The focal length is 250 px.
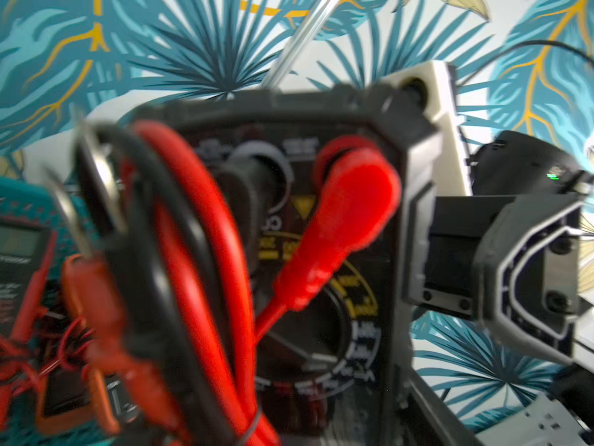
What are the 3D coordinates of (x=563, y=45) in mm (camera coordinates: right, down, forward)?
(530, -332, 501)

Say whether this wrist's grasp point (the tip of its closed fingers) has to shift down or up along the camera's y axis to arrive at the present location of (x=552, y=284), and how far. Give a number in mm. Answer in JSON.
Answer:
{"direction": "up", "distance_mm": 28}

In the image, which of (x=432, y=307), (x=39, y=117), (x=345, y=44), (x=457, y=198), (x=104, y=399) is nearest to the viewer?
(x=457, y=198)

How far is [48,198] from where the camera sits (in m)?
0.28

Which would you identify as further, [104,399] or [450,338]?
[450,338]

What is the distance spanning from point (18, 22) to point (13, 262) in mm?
262

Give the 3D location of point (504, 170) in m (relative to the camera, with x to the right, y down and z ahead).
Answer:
(0.150, -0.036, 0.183)

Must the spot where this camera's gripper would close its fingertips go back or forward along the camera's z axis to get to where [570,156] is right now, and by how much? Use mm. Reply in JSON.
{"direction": "forward", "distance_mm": 73}

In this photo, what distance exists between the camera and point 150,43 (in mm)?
398

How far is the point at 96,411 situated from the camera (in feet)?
0.67

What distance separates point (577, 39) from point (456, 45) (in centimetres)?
21.0

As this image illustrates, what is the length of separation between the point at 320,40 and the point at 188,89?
1.201 feet

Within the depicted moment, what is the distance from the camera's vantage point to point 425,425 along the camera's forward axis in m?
0.06

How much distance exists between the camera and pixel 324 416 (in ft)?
0.22

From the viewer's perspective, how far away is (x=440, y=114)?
14.2 cm

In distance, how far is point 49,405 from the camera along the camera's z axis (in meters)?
0.22

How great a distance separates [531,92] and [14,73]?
0.87 meters

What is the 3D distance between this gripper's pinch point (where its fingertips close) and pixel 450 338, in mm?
729

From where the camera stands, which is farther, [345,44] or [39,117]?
[345,44]

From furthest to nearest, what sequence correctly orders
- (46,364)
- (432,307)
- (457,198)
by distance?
(46,364) → (432,307) → (457,198)

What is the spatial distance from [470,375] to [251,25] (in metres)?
0.95

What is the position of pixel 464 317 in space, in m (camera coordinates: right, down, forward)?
(0.098, 0.052, 0.148)

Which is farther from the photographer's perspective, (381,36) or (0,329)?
(381,36)

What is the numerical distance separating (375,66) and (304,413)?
0.71 metres

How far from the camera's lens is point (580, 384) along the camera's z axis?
32.2cm

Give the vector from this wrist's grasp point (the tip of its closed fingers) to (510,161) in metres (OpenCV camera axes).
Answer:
(0.155, -0.092, 0.086)

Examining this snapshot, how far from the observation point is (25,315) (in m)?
0.19
